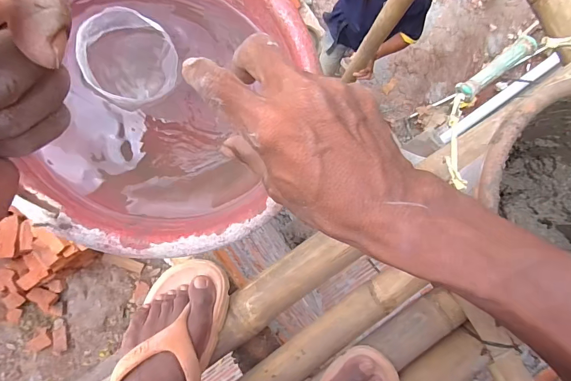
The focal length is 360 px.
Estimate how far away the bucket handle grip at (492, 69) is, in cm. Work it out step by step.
Endpoints: (462, 95), (535, 39)
Real span ≈ 8.2 cm
Apparent span = √((535 − 462)² + (95 − 39)²) = 92 px
Depth = focal length × real span ÷ apparent span = 360 × 8.2 ÷ 92 = 32.1 cm
